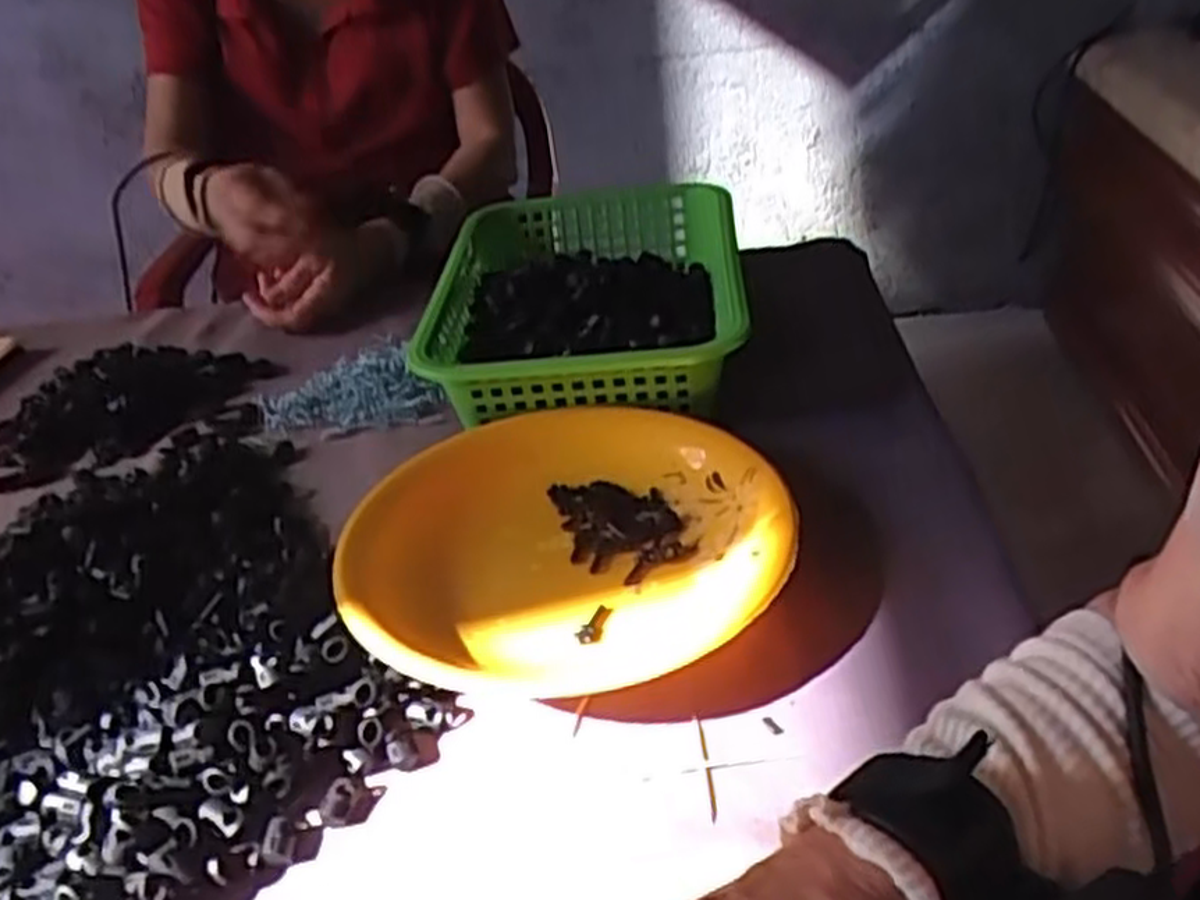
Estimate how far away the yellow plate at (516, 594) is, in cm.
57.1
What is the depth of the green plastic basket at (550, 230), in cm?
77.2
